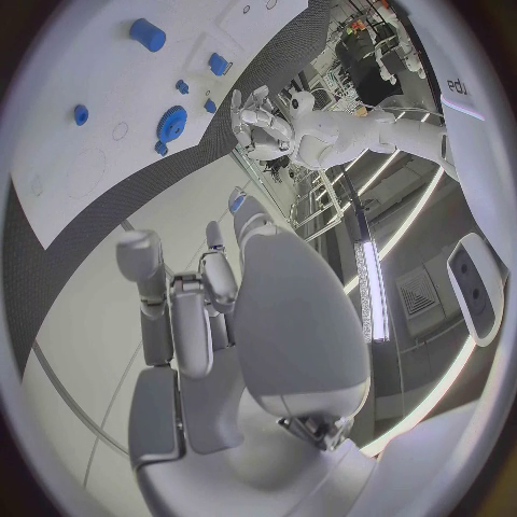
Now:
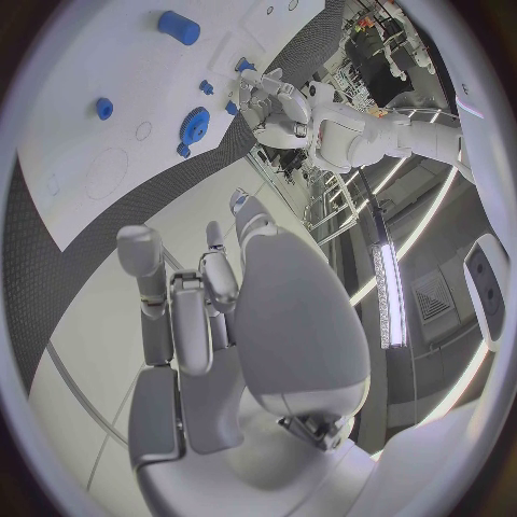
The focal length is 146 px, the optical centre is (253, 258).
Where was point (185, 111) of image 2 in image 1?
[161, 110]
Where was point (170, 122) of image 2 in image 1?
[146, 121]
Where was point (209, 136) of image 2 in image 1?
[187, 133]
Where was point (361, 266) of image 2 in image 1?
[346, 263]
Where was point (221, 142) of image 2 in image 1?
[201, 139]
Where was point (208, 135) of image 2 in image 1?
[186, 132]
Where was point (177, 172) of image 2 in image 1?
[156, 170]
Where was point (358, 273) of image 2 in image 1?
[343, 269]
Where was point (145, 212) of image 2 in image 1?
[125, 210]
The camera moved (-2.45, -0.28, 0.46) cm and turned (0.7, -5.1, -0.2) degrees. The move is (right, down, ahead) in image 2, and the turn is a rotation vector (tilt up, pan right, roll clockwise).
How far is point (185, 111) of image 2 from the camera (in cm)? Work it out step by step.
In image 1: (161, 110)
Lens distortion: too large to triangulate
Estimated depth: about 16.8 cm
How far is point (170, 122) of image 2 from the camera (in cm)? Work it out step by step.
In image 1: (146, 121)
Lens distortion: too large to triangulate
Estimated depth: about 16.0 cm
